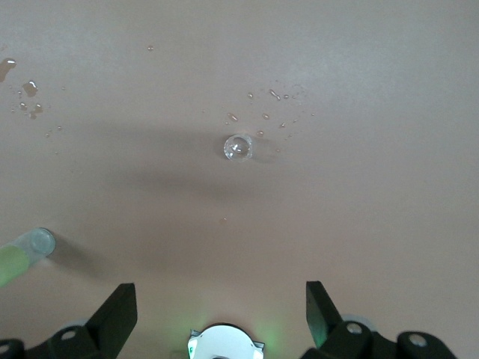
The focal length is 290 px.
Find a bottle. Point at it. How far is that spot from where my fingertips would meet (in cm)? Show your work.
Where the fingertips would meet: at (222, 286), depth ≈ 16.4 cm
Bottle: at (20, 253), depth ≈ 60.4 cm
Forward = object depth - fingertip depth = 60.4 - 16.4 = 44.0 cm
Right of the fingertips ≈ -45.4 cm
Down from the fingertips ≈ 9.5 cm
Distance = √(forward² + right² + down²) = √(44.0² + (-45.4)² + 9.5²) = 63.9 cm
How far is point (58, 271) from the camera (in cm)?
72.4
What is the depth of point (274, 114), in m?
0.57
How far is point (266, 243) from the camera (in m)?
0.65
